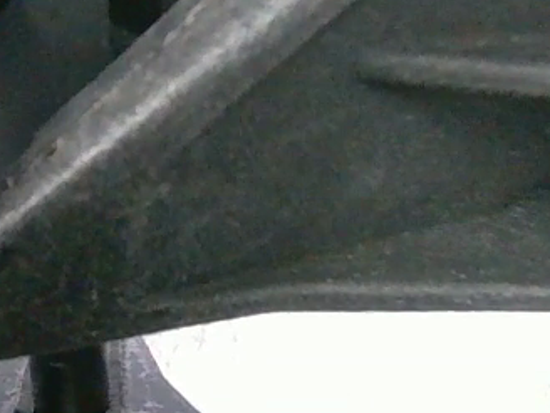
| depth to the point at [321, 88] | 58 mm |
| the point at [371, 215] to the point at [352, 116] straight line | 14 mm |
| the point at [292, 264] distance to camera | 70 mm |
